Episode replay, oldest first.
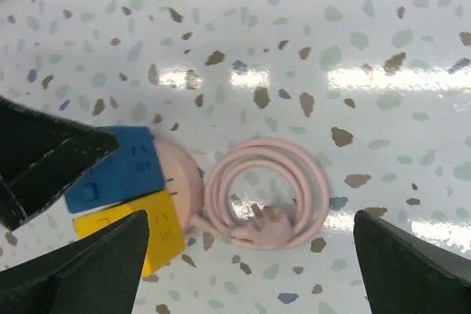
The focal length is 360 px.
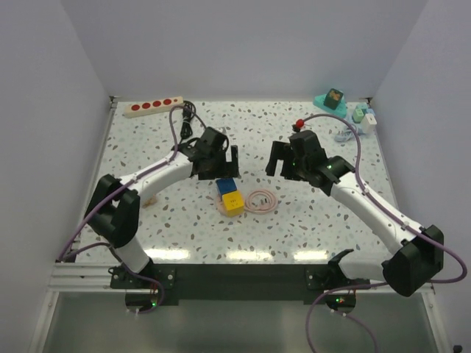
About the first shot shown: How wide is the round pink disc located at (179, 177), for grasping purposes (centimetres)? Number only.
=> 3.5
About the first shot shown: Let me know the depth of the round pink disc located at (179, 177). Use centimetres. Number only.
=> 31.8
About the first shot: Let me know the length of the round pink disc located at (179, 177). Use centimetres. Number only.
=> 7.5
